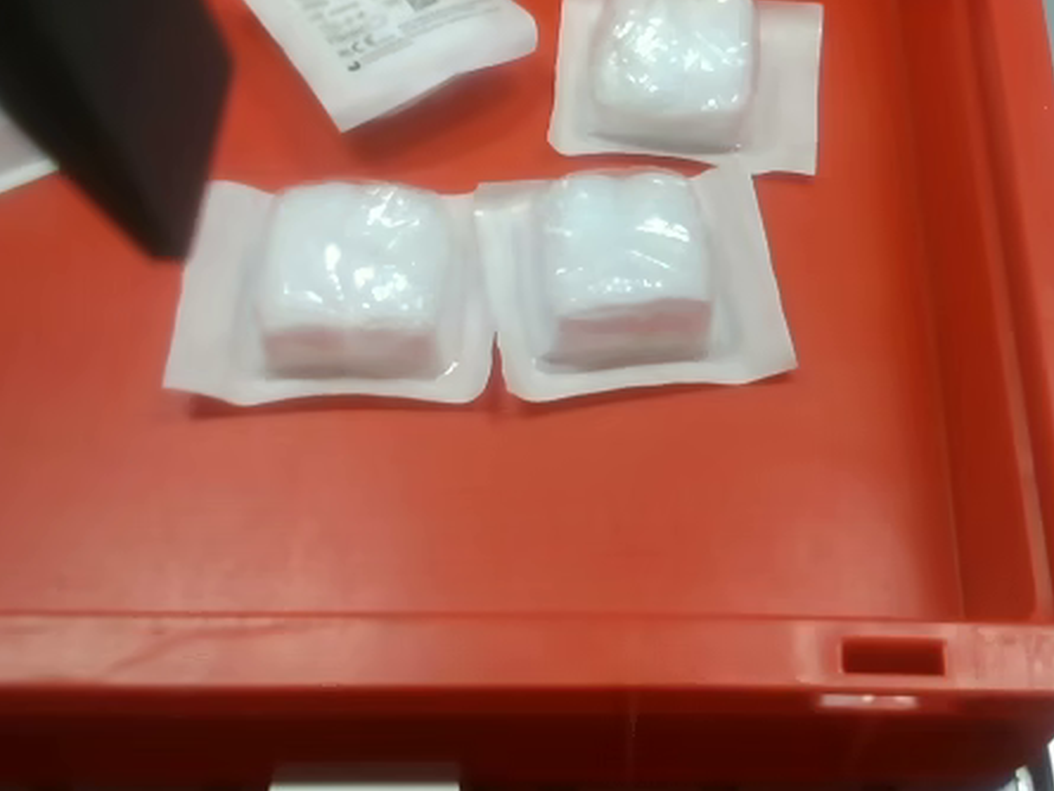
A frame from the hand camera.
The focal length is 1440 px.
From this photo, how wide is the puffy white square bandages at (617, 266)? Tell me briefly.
Somewhere near 4.6 cm.
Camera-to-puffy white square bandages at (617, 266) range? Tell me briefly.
About 39.7 cm from the camera.
